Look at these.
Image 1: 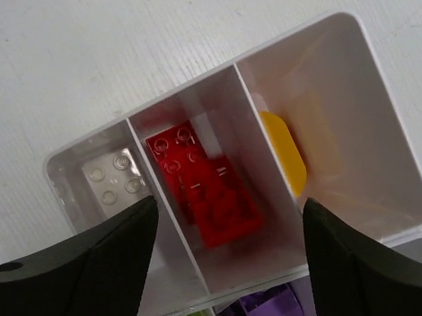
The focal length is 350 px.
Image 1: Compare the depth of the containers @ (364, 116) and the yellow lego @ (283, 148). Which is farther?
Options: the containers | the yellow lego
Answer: the yellow lego
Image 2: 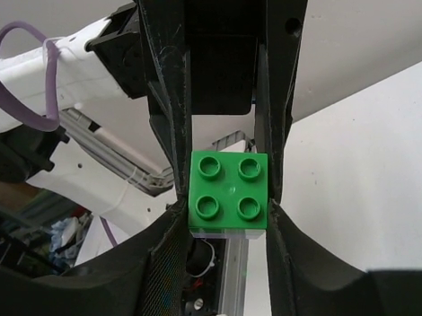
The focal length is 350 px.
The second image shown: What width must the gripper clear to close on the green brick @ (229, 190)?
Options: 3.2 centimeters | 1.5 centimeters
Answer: 3.2 centimeters
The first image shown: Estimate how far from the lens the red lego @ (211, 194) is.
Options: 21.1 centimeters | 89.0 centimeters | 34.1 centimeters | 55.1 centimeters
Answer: 21.1 centimeters
